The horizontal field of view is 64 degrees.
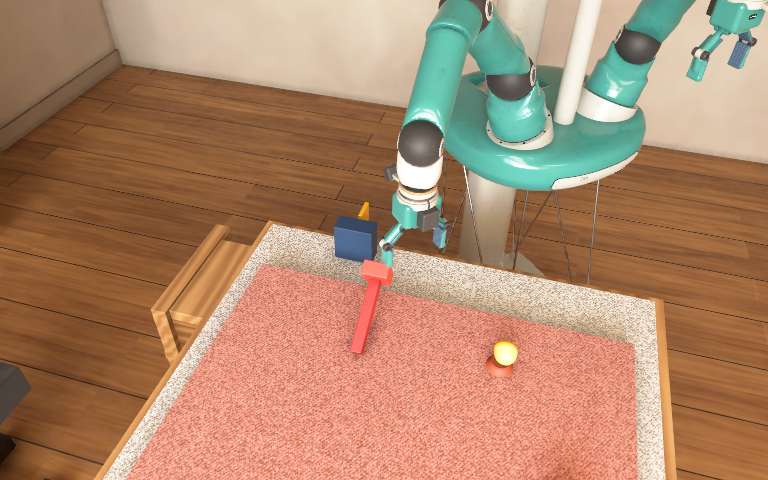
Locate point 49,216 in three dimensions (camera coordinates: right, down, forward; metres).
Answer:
(-1.485, -0.104, 2.725)

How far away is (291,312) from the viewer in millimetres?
1265

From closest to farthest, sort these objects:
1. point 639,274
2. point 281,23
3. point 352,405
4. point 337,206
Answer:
point 352,405 → point 639,274 → point 337,206 → point 281,23

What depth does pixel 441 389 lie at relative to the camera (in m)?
1.13

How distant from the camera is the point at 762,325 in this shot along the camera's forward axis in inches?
90.66

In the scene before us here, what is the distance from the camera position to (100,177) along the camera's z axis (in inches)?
116.16

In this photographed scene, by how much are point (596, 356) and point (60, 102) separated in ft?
10.79

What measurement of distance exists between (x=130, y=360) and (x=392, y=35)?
2.08m

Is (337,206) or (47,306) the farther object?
(337,206)

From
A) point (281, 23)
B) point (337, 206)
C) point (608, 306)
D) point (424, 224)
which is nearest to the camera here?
point (424, 224)

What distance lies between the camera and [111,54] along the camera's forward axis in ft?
12.26

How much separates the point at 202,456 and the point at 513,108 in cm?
96.5

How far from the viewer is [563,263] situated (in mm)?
2543

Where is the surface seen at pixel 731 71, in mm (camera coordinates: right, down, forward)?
(1632, -791, 2882)

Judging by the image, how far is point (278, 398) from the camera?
1.11 meters

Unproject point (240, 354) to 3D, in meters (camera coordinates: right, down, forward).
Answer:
(-0.276, 0.221, 1.182)

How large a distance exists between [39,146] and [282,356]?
102.82 inches

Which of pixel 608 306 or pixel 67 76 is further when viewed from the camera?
pixel 67 76

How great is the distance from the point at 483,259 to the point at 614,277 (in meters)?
0.74

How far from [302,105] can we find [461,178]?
3.580 ft

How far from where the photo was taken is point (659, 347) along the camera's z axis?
50.22 inches

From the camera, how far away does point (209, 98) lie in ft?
11.63
